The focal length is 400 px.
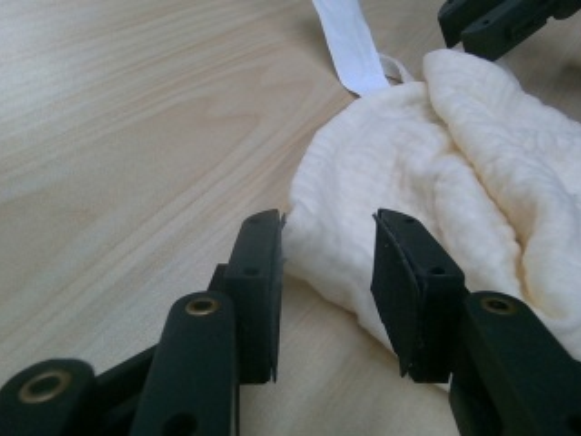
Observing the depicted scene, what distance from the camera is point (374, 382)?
0.125 metres

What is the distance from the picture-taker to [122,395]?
6.4 cm

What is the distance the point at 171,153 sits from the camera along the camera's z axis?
155mm

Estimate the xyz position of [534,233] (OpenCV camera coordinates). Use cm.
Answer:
(8.1, 0.5, 13.0)

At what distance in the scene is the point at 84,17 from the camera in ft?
0.617

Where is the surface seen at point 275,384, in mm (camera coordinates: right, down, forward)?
(-5, 50, 117)

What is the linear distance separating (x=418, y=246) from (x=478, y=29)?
0.165 metres

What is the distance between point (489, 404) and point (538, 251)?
75 millimetres

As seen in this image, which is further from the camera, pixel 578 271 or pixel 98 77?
pixel 98 77

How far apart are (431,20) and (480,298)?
26.1 cm

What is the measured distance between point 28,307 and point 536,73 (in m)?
0.314

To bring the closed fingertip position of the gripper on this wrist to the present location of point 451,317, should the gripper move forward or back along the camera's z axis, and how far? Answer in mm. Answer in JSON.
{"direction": "back", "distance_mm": 40}

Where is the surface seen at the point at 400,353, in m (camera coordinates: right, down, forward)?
(0.023, 0.028, 0.082)

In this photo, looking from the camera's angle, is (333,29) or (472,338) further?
(333,29)

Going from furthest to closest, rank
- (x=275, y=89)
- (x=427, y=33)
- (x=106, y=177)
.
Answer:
(x=427, y=33)
(x=275, y=89)
(x=106, y=177)

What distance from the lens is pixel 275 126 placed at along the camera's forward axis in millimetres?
178

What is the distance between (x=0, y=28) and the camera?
171 millimetres

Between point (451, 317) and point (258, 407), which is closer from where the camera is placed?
point (451, 317)

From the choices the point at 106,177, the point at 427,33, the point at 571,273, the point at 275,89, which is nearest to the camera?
the point at 571,273

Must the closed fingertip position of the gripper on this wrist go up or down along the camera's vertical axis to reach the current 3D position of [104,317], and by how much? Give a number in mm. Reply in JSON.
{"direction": "down", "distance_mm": 22}

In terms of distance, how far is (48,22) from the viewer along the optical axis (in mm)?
180

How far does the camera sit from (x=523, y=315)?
0.219 ft

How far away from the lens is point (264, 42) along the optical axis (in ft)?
0.694

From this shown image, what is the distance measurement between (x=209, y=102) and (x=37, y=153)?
0.071 m

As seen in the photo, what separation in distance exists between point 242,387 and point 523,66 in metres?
0.277

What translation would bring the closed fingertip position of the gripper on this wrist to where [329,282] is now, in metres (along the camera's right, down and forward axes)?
(0.002, 0.012, 0.003)

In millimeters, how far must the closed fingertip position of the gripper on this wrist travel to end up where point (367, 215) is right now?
44
